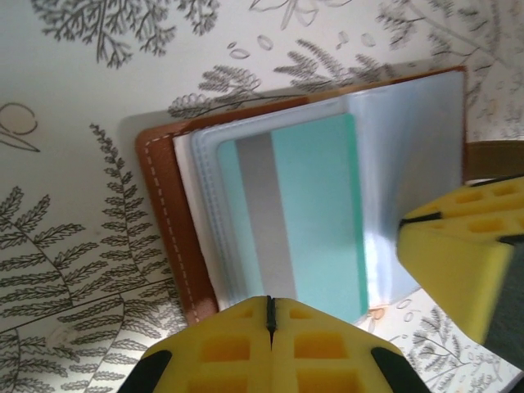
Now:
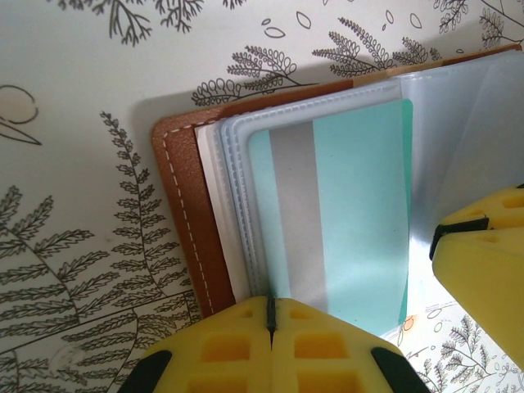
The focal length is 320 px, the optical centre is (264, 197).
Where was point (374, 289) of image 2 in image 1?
[339, 278]
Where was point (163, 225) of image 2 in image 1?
[145, 220]
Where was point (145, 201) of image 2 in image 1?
[129, 199]
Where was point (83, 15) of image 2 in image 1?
[75, 44]
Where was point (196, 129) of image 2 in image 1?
[174, 138]
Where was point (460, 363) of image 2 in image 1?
[433, 352]
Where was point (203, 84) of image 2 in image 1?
[178, 99]
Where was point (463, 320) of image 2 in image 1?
[434, 311]
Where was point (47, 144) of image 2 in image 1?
[45, 151]
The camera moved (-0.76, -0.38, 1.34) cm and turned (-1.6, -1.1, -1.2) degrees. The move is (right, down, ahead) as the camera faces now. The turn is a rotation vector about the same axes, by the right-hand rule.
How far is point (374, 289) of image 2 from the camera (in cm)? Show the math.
In image 1: (339, 278)
Lens distortion: small
Corrected for the turn = (339, 278) rotated by (1.6, 1.1, 1.2) degrees = (343, 271)
Disparity in x = 343 − 374 = -31 px
Pixels from centre = 343 − 264 = 79 px
Depth = (focal length × move right − pixels from centre × move ahead) ÷ disparity = (320 × (-0.76) − 79 × 1.34) ÷ (-31) = (-243.2 − 105.86) ÷ (-31) = -349.06 ÷ (-31) = 11.3 cm
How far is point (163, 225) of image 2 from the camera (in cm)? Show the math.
In image 1: (145, 220)
Lens distortion: small
Corrected for the turn = (145, 220) rotated by (1.6, 1.1, 1.2) degrees = (152, 208)
Disparity in y = 208 − 225 = -17 px
Pixels from centre = 208 − 197 = 11 px
Depth = (focal length × move down − pixels from centre × move ahead) ÷ disparity = (320 × (-0.38) − 11 × 1.34) ÷ (-17) = (-121.6 − 14.74) ÷ (-17) = -136.34 ÷ (-17) = 8.0 cm
